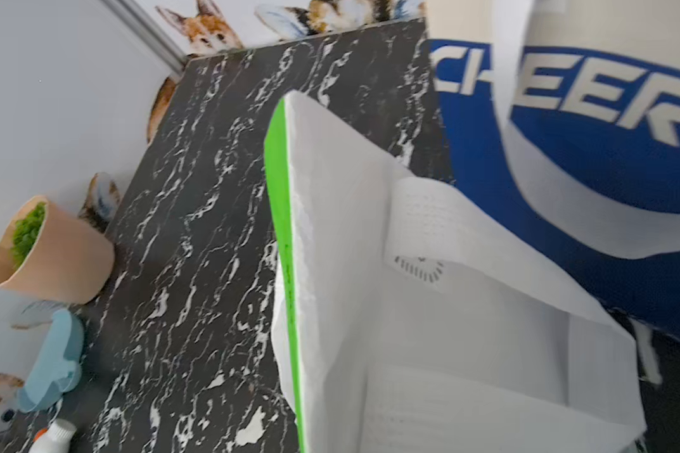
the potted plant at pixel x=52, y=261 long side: 168 mm.
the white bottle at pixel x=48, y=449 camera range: 537 mm.
